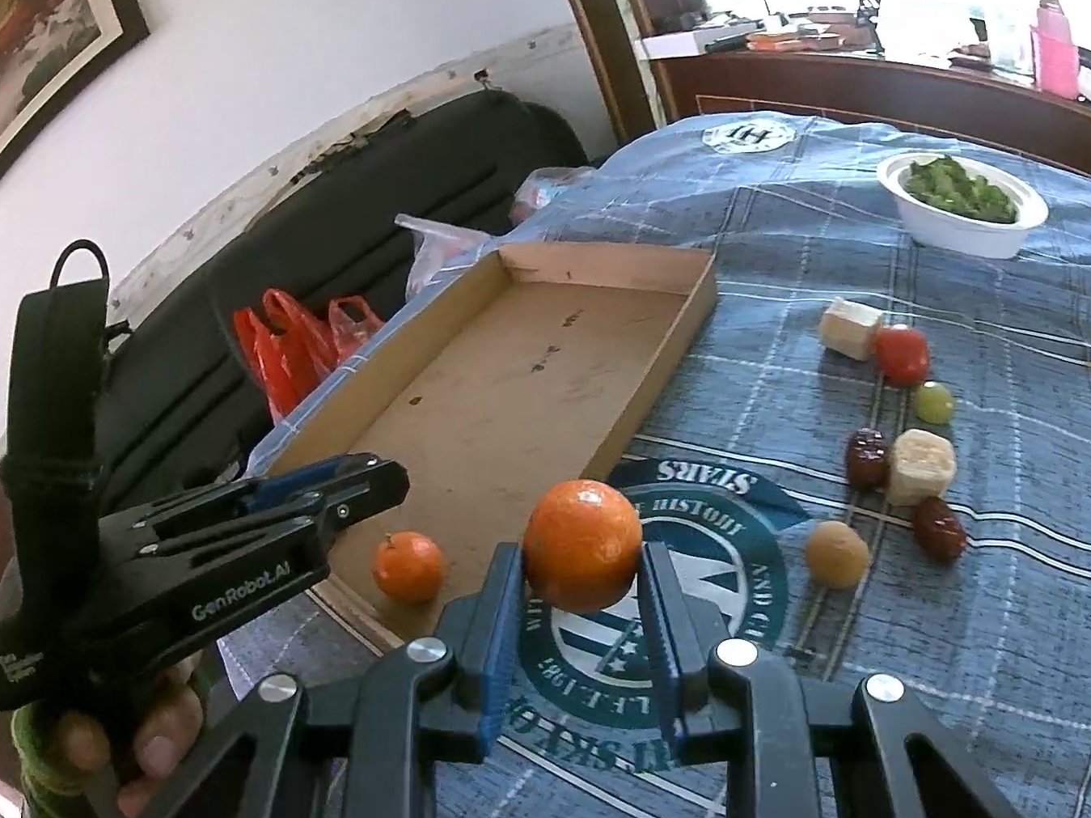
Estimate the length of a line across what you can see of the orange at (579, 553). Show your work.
Actual size ≈ 3.2 cm
Edges: (568, 610), (595, 481)
Size in the image = √((595 − 568)² + (610 − 481)²) = 132 px
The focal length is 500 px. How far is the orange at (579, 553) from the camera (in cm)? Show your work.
Distance from the camera = focal length × actual size / size in the image = 500 × 3.2 / 132 = 12.1 cm
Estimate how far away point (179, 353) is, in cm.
89.6
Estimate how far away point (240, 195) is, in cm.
98.9
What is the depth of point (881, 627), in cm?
15.7
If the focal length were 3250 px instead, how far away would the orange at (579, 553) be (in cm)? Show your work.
Distance from the camera = focal length × actual size / size in the image = 3250 × 3.2 / 132 = 78.8 cm
